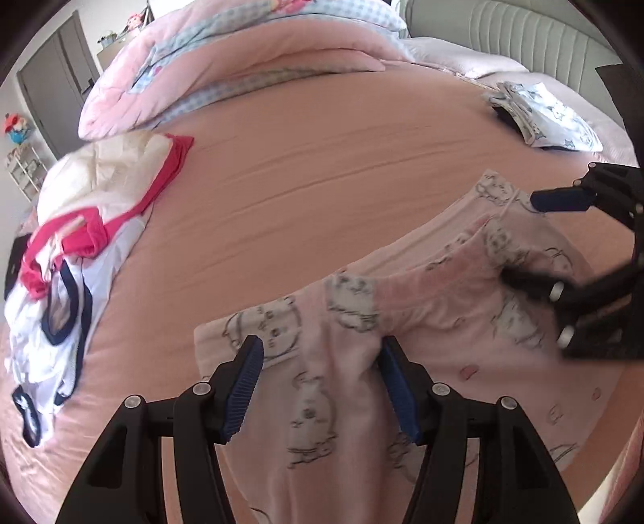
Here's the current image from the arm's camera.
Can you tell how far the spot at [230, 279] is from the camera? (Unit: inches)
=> about 7 in
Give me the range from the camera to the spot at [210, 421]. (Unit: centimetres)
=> about 6 cm
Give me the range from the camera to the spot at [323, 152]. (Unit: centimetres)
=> about 25 cm
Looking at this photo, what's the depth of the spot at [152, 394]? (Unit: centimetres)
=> about 13 cm
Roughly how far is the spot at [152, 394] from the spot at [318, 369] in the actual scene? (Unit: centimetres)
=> about 12 cm
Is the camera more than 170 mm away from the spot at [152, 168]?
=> yes
